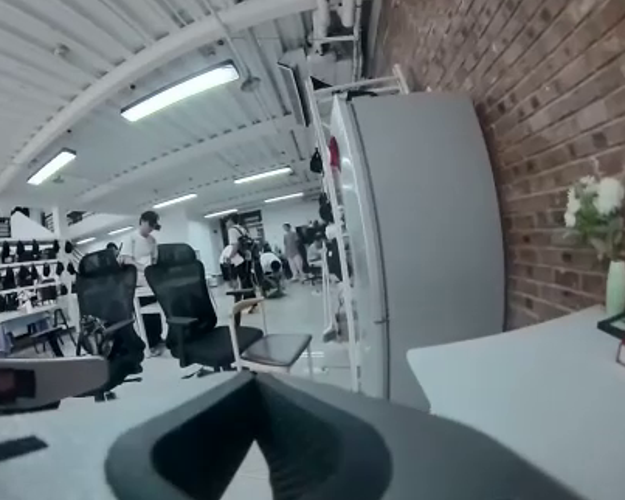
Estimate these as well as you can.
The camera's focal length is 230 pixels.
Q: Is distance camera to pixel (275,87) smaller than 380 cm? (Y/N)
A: Y
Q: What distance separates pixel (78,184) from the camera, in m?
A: Estimated at 2.47 m.
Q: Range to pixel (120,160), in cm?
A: About 263 cm.
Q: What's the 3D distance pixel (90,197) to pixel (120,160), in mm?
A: Around 962 mm, point to point.
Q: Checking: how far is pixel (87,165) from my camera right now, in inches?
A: Pixel (87,165) sits about 91 in away.
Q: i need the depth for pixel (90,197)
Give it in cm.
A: 278 cm or so.
